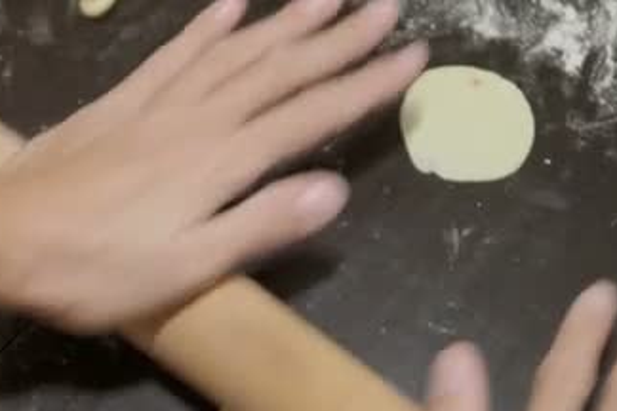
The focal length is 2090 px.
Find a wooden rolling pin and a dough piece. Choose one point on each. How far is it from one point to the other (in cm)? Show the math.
Wooden rolling pin: at (263, 370), depth: about 90.9 cm
Dough piece: at (467, 124), depth: about 99.5 cm
Difference across the image: about 15.5 cm
Depth difference = 99.5 - 90.9 = 8.6 cm
Straight-line distance = sqrt(difference across the image^2 + depth difference^2) = sqrt(15.5^2 + 8.6^2) = 17.7 cm
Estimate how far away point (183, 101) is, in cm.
97.0
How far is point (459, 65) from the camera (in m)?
1.017
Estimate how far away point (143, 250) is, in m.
0.919
